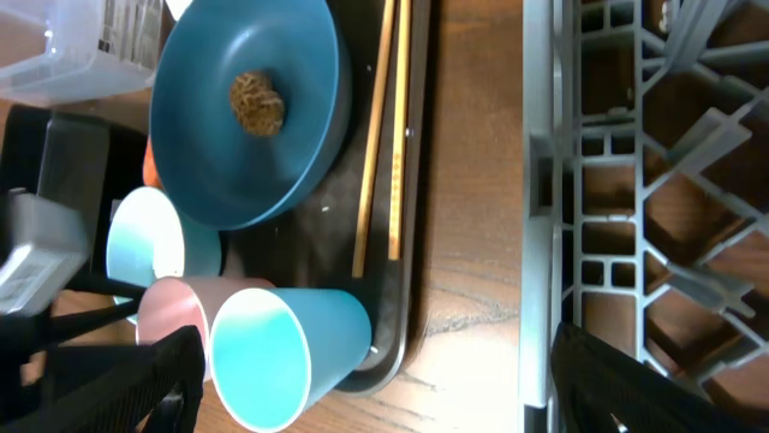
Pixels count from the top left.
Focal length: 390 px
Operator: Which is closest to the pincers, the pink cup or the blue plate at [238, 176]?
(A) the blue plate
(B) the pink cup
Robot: B
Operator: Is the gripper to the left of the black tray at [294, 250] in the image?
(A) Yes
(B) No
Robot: B
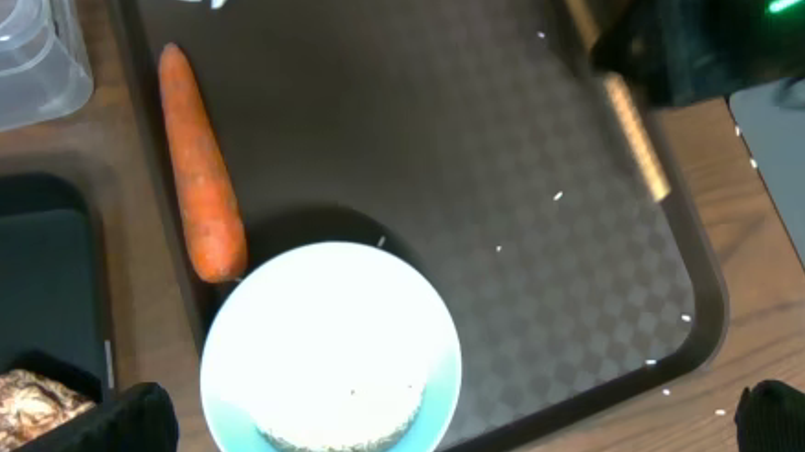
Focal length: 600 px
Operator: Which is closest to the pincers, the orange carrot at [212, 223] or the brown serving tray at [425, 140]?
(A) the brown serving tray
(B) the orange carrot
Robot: B
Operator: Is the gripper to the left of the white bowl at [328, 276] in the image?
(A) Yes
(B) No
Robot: B
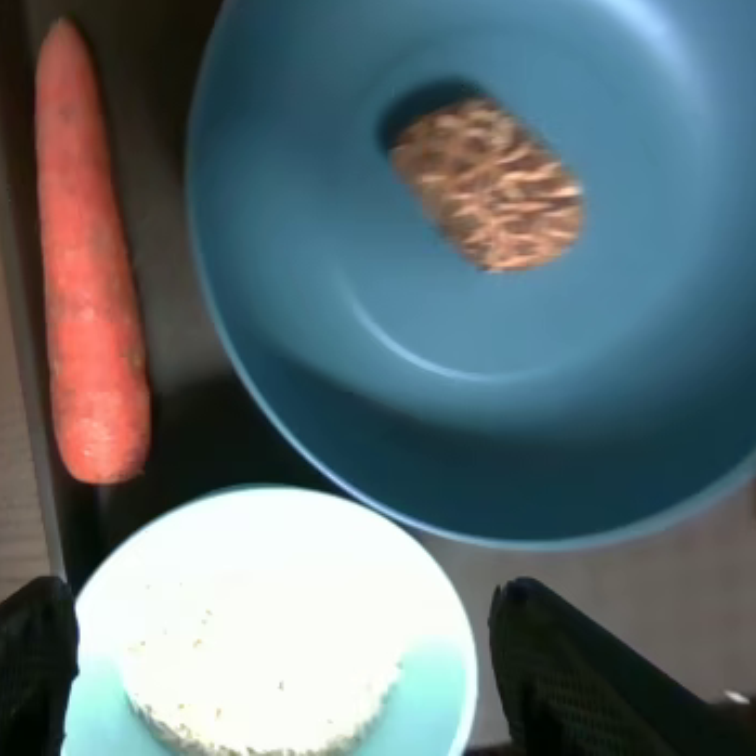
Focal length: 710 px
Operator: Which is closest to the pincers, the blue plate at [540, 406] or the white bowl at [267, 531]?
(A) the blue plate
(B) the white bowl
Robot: B
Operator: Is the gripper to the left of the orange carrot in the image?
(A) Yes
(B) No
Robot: B
